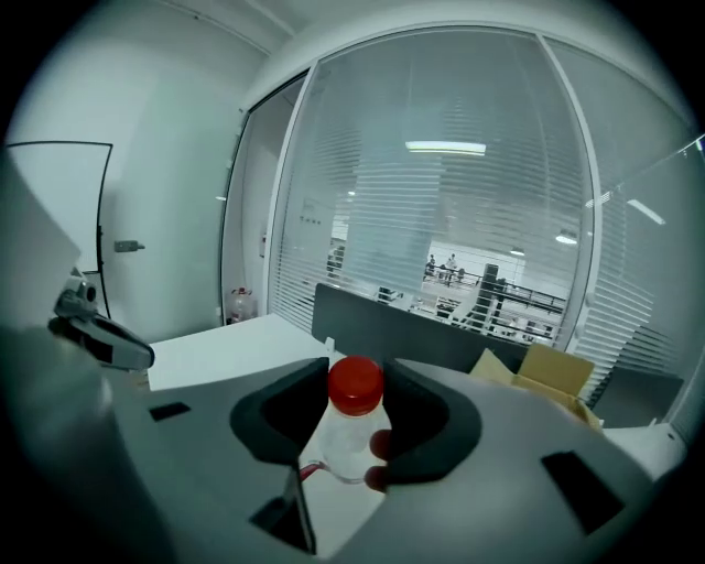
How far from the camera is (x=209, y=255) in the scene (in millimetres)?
1211

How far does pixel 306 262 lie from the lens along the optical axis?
0.750 meters

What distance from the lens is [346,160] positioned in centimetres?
59.8

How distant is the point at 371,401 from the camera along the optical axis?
0.092m

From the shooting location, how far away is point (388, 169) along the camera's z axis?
52.1 cm

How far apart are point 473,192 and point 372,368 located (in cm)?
55.0

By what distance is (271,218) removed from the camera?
0.788 meters

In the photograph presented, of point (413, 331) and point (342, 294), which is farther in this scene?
point (342, 294)

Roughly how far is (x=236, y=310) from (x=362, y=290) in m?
1.757

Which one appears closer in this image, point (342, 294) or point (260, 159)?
point (342, 294)

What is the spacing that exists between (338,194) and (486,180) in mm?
525

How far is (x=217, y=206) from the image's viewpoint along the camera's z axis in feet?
3.840

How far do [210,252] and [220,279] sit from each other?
0.893ft

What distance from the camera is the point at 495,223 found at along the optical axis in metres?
0.377

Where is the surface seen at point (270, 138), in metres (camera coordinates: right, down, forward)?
(-1.038, -1.731, 1.578)

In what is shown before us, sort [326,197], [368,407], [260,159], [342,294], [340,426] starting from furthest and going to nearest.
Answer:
[260,159] → [326,197] → [342,294] → [340,426] → [368,407]

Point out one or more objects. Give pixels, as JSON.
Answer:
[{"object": "clear bottle", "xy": [347, 433]}]

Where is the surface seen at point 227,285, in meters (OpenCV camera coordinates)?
(-1.415, 0.100, 1.597)
